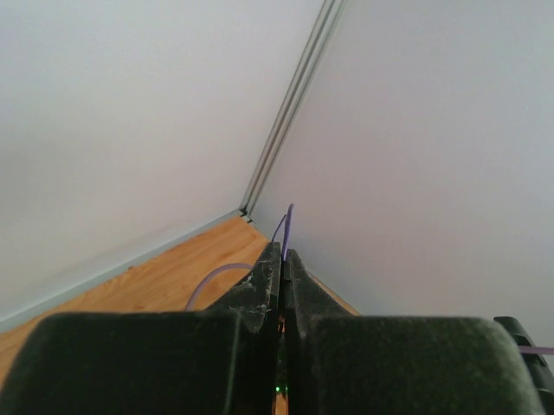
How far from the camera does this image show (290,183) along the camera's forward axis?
0.951 meters

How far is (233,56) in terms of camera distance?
0.606 meters

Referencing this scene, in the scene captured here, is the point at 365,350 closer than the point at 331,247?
Yes

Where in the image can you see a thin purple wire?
(286, 226)

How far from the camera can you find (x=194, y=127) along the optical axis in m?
0.641

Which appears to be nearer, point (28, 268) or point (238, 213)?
point (28, 268)

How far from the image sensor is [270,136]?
2.981 ft

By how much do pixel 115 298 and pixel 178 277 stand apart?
136 mm

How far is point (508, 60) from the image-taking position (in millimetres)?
610

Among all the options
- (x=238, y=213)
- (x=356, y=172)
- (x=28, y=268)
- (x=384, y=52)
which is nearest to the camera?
(x=28, y=268)

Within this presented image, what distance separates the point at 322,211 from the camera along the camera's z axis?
92.1cm

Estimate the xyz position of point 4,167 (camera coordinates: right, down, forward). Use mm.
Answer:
(-337, -53, 405)

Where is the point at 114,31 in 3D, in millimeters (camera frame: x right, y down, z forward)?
(-205, -219, 408)

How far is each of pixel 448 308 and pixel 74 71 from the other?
0.872 metres

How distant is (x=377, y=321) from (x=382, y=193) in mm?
818

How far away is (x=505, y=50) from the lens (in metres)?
0.607

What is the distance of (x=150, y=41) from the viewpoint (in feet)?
1.490

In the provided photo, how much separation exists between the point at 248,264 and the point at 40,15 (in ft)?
2.075
